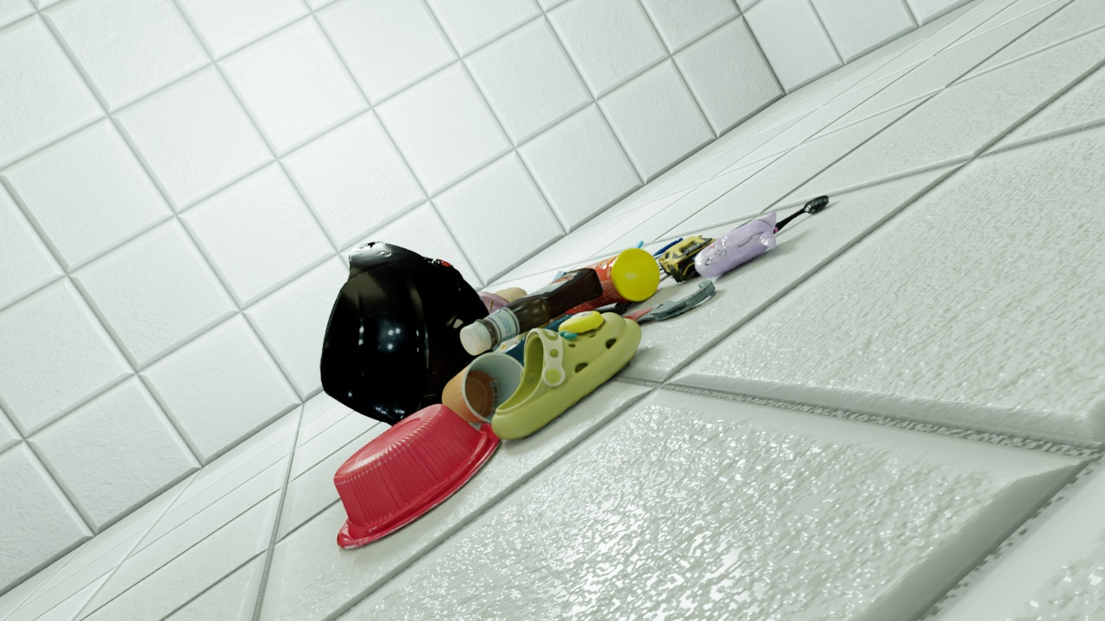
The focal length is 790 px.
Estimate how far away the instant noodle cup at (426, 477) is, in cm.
80.8
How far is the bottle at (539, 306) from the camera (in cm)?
97.4
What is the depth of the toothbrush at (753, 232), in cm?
97.4
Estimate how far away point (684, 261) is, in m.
1.044
